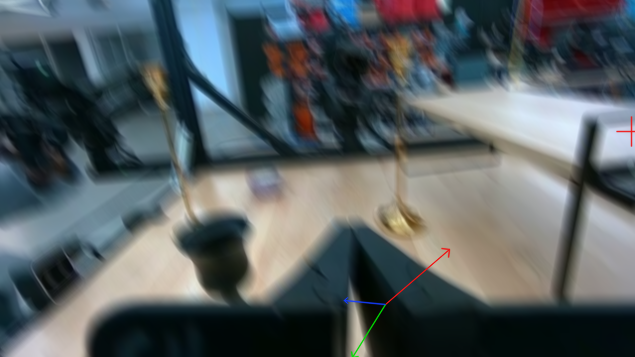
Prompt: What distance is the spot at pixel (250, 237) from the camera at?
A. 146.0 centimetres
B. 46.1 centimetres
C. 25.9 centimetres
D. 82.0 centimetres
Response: B.

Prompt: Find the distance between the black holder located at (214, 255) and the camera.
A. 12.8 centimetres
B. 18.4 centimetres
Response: A.

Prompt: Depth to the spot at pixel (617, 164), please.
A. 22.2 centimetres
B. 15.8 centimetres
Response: A.

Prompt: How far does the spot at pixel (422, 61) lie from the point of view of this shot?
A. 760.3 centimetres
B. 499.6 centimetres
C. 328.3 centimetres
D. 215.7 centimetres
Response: D.

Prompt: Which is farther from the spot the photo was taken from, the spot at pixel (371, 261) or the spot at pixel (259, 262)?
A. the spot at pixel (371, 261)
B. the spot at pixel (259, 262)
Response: B.

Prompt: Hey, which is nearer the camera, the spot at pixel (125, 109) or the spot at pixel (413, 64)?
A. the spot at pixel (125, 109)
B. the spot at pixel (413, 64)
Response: A.

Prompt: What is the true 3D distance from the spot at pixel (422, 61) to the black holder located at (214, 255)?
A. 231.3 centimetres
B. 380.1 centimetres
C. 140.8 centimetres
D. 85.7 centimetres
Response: A.

